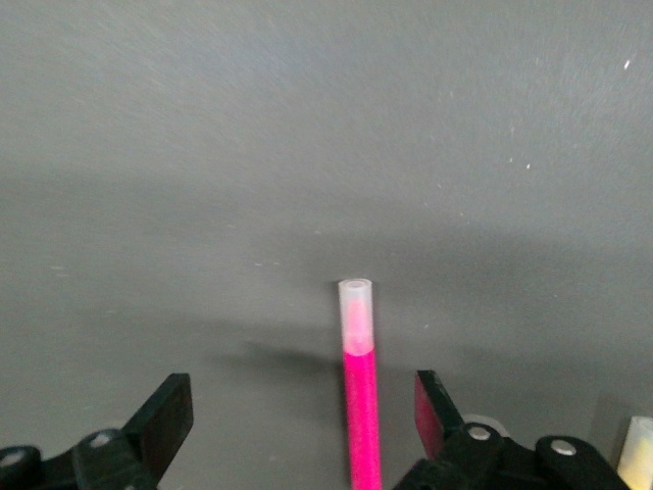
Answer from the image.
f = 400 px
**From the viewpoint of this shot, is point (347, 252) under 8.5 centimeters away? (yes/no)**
no

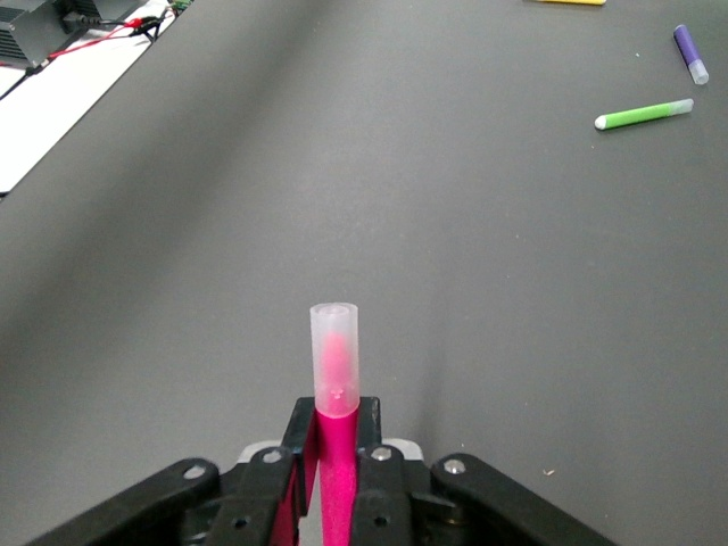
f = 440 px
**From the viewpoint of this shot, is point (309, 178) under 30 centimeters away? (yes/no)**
no

